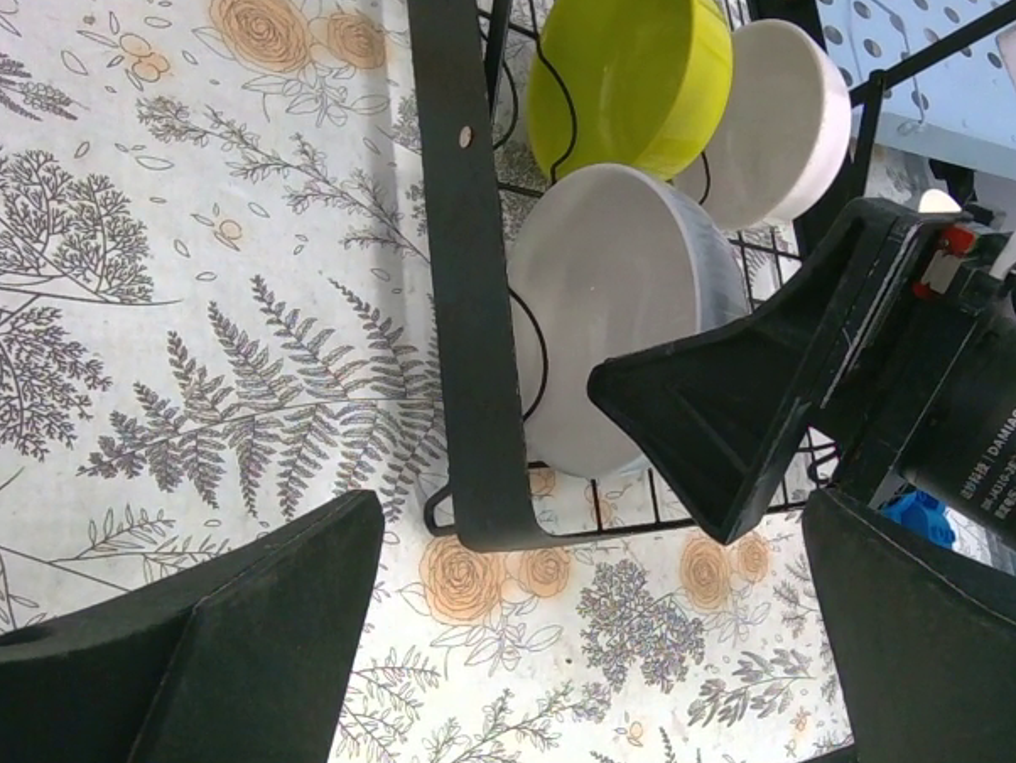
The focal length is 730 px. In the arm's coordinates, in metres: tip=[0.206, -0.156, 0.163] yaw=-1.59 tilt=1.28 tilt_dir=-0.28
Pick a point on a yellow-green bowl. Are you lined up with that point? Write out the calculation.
Yellow-green bowl: pixel (637, 43)
Where the gripper would land if lowered straight down: (320, 554)
Gap right in the image ≈ 0.092 m
Gap up in the image ≈ 0.237 m
Image right, in the arm's axes = (cos(yaw), sin(yaw)) = (cos(-1.59), sin(-1.59)) = (-0.019, -1.000)
Image up, in the arm's axes = (-sin(yaw), cos(yaw)) = (1.000, -0.019)
Move = gap right * image right + gap up * image up = 0.092 * (-0.019, -1.000) + 0.237 * (1.000, -0.019) = (0.235, -0.097) m
New position = tip + move = (0.206, -0.156) + (0.235, -0.097) = (0.441, -0.253) m
Distance to move = sqrt(0.235^2 + (-0.097)^2) = 0.254 m
Lined up (within 0.02 m)? 0.254 >= 0.02, so no
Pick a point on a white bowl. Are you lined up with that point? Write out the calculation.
White bowl: pixel (760, 176)
Where the gripper would land if lowered straight down: (320, 554)
Gap right in the image ≈ 0.186 m
Gap up in the image ≈ 0.208 m
Image right, in the arm's axes = (cos(yaw), sin(yaw)) = (cos(-1.59), sin(-1.59)) = (-0.019, -1.000)
Image up, in the arm's axes = (-sin(yaw), cos(yaw)) = (1.000, -0.019)
Move = gap right * image right + gap up * image up = 0.186 * (-0.019, -1.000) + 0.208 * (1.000, -0.019) = (0.204, -0.190) m
New position = tip + move = (0.206, -0.156) + (0.204, -0.190) = (0.410, -0.346) m
Distance to move = sqrt(0.204^2 + (-0.190)^2) = 0.279 m
Lined up (within 0.02 m)? 0.279 >= 0.02, so no
